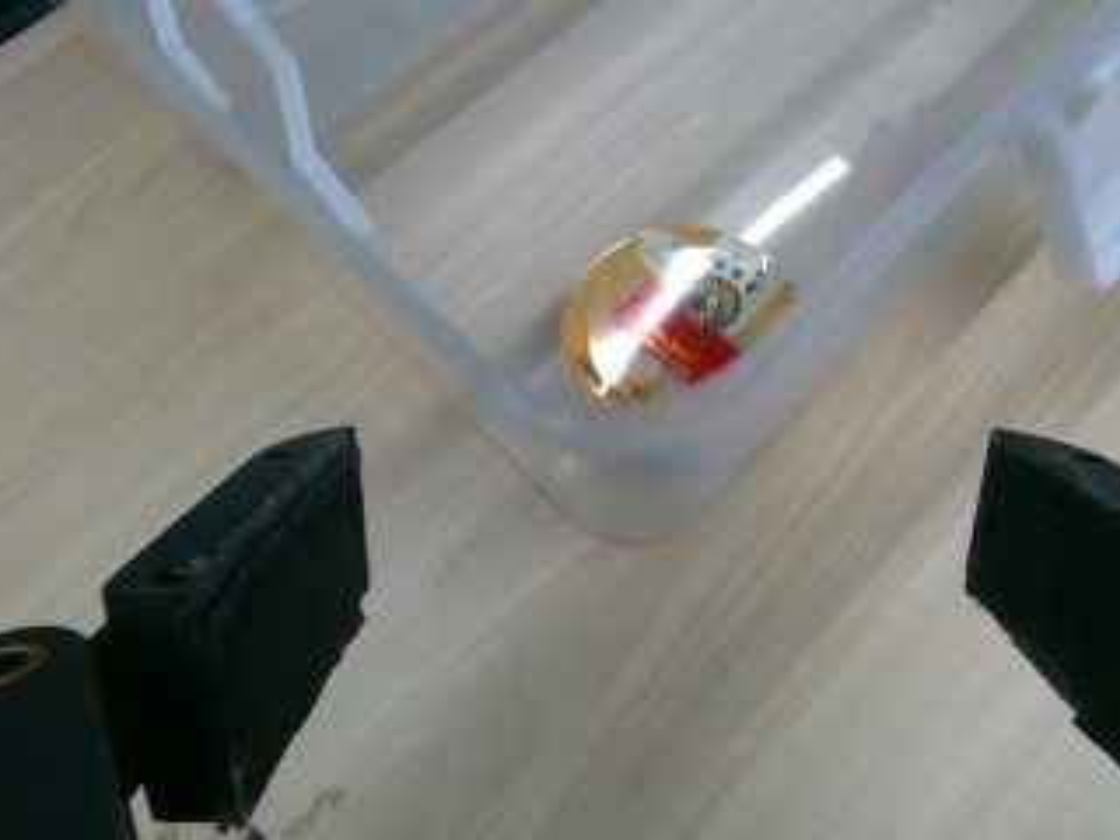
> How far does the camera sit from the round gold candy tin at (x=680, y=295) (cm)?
21.9 cm
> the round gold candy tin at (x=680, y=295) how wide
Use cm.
6.6 cm
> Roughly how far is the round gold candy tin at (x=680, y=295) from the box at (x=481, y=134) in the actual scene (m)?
0.117 m
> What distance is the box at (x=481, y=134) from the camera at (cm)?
28.4 cm
